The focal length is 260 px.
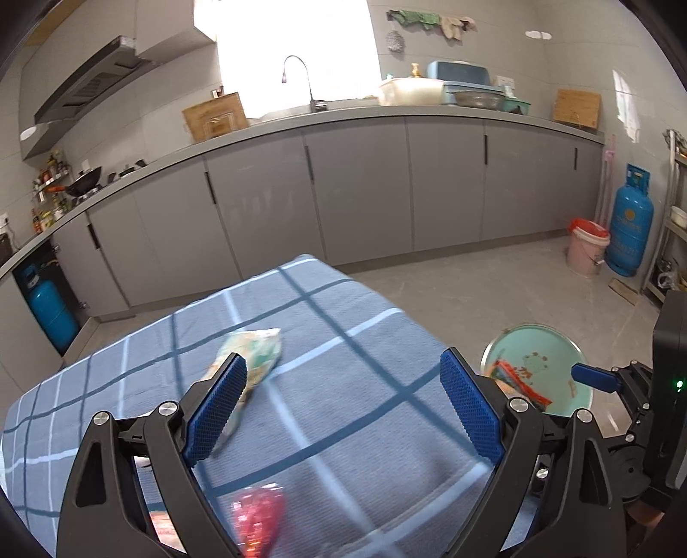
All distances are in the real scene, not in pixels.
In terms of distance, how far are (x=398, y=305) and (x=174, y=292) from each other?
115.6 cm

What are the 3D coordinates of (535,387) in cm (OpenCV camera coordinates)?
(40.4, 22.0, 40.7)

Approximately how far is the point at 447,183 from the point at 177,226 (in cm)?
127.0

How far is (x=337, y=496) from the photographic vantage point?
159 mm

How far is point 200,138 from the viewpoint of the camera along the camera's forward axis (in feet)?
4.001

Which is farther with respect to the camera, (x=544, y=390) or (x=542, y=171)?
(x=542, y=171)

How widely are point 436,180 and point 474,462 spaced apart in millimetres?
1157

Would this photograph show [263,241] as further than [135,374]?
Yes

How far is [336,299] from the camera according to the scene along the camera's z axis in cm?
37.3

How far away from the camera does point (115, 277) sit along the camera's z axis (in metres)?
1.124

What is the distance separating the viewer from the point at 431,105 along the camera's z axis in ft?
2.922

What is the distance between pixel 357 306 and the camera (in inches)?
13.87

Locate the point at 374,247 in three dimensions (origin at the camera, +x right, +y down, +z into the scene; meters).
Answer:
(0.162, -0.163, 1.246)

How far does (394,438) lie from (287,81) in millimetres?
1407

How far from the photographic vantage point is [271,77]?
3.860 ft

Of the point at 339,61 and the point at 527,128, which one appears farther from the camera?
the point at 339,61

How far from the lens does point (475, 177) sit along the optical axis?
1.087 meters

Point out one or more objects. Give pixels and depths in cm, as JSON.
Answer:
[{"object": "packet", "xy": [253, 352], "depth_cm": 26.1}]
